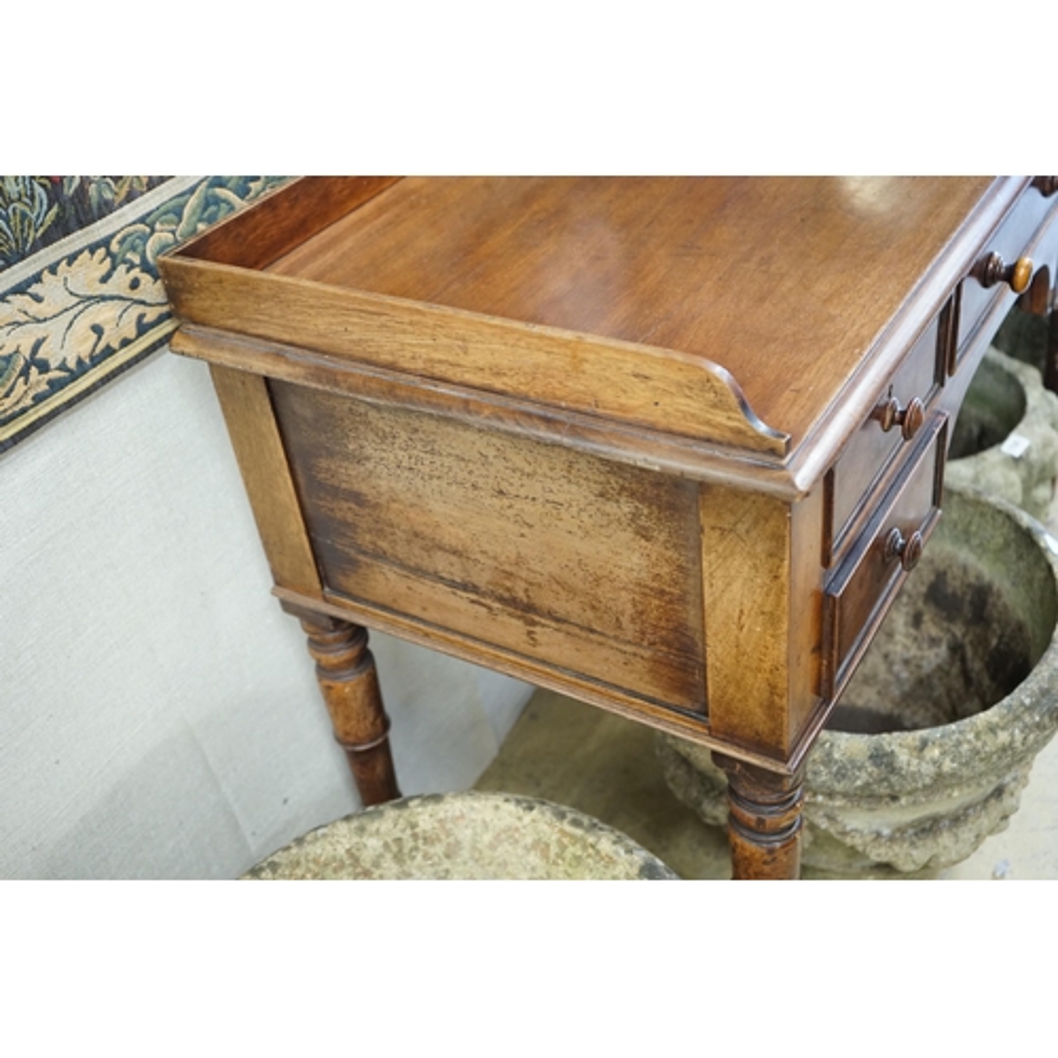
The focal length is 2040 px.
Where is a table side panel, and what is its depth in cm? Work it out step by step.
Pixel: (504, 538)
Opposite edges: (284, 436), (699, 627)
Size in pixels = sqrt((699 - 284)^2 + (627 - 436)^2) = 457 px
Actual size: about 36.7 cm
Depth = focal length * actual size / size in pixels = 2040 * 36.7 / 457 = 163.8 cm
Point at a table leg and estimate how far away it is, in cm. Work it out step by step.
Pixel: (354, 703)
Opposite edges: (329, 618), (384, 800)
Size in pixels = sqrt((384 - 329)^2 + (800 - 618)^2) = 190 px
Actual size: about 18.1 cm
Depth = focal length * actual size / size in pixels = 2040 * 18.1 / 190 = 194.3 cm
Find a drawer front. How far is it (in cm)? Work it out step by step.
Pixel: (883, 559)
Opposite edges: (822, 695), (946, 417)
Size in pixels = sqrt((946 - 822)^2 + (695 - 417)^2) = 304 px
Actual size: about 25.3 cm
Depth = focal length * actual size / size in pixels = 2040 * 25.3 / 304 = 169.8 cm
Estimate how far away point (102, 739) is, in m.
1.775
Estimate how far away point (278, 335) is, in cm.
160.7
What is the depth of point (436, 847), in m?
1.793
